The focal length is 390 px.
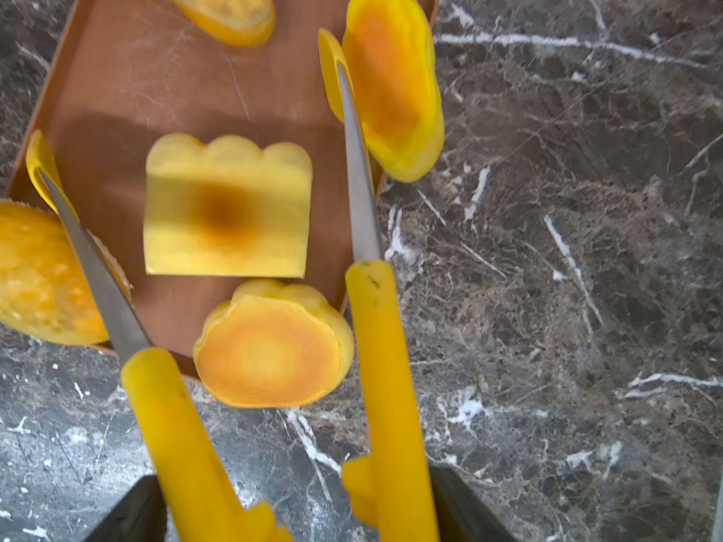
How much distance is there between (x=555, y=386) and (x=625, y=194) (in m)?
0.14

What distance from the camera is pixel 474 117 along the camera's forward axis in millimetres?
303

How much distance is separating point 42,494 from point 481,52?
16.23 inches

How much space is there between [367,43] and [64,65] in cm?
19.4

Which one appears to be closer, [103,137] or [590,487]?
[103,137]

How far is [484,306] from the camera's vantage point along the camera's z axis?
0.990ft

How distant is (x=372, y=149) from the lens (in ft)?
0.78

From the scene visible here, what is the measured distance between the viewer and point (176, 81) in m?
0.24

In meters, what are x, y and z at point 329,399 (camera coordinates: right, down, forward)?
(-0.024, 0.082, 0.271)

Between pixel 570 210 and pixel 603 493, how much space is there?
0.20 m

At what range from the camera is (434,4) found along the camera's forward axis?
0.29 metres

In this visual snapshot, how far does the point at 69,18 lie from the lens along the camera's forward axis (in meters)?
0.22

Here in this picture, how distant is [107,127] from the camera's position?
0.760 ft

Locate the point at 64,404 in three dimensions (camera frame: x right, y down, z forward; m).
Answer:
(-0.192, 0.081, 0.226)

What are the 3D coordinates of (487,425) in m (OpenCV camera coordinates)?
(0.086, 0.102, 0.300)

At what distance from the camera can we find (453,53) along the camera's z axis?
0.30 meters

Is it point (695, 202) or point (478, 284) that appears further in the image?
point (695, 202)

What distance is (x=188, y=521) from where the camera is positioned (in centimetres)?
7.5

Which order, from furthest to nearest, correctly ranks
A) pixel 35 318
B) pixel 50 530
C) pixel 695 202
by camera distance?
pixel 695 202
pixel 50 530
pixel 35 318

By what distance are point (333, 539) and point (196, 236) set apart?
0.696 ft

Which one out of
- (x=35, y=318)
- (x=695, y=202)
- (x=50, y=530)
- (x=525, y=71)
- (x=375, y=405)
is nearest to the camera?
(x=375, y=405)

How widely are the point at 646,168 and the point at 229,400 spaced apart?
0.34 meters

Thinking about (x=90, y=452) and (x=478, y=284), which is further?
(x=478, y=284)
